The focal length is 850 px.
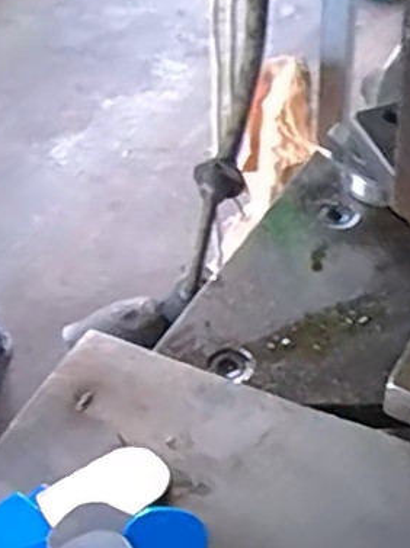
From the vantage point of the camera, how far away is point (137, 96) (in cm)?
244.1

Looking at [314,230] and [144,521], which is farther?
[314,230]

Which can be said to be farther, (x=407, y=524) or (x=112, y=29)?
(x=112, y=29)

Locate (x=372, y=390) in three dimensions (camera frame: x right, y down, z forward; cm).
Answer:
(10.1, 7.0, 50.7)

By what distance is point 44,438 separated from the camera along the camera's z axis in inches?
19.70

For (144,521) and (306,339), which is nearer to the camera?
(144,521)

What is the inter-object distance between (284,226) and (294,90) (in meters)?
1.03

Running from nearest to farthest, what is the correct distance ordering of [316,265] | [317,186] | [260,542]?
1. [260,542]
2. [316,265]
3. [317,186]

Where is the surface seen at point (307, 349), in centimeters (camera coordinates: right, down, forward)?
(6.5, 4.8, 54.0)

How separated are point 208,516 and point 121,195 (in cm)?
169.4

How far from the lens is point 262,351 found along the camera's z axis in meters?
0.54

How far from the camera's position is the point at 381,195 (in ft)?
2.10

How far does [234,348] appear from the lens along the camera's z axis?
0.54 meters

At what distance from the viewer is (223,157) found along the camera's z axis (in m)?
0.78

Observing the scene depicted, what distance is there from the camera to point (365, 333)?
1.783 feet

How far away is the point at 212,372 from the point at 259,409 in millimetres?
41

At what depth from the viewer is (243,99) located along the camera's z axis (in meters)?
0.74

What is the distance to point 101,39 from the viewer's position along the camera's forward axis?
280.6 cm

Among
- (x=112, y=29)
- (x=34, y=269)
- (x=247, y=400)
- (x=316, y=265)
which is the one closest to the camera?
(x=247, y=400)

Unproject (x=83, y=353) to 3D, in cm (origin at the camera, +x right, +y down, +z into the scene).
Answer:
(-7.6, 5.1, 54.1)

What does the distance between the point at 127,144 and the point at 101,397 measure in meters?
1.94

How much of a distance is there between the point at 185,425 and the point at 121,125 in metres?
2.00

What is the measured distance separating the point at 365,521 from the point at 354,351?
125mm
